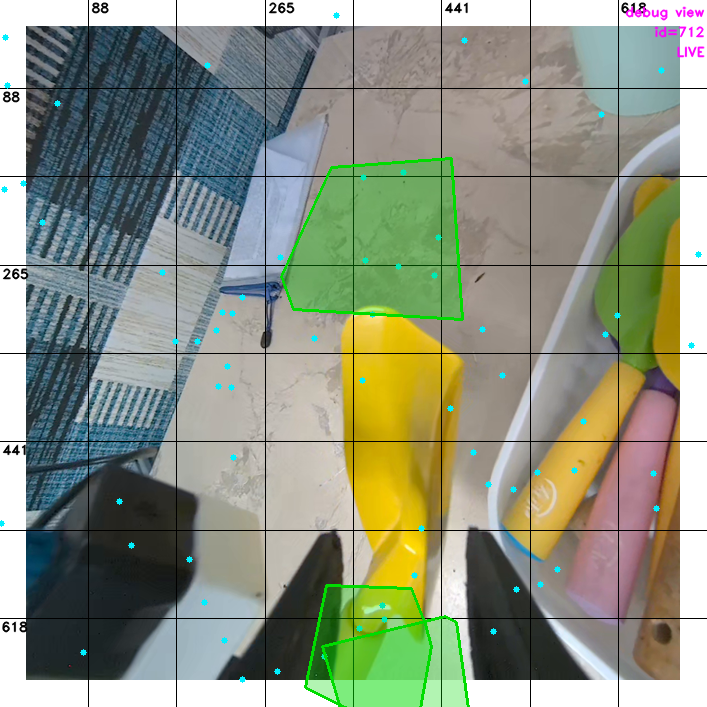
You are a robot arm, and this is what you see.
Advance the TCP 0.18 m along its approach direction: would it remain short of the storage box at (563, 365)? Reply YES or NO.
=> NO
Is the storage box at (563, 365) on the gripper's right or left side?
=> right
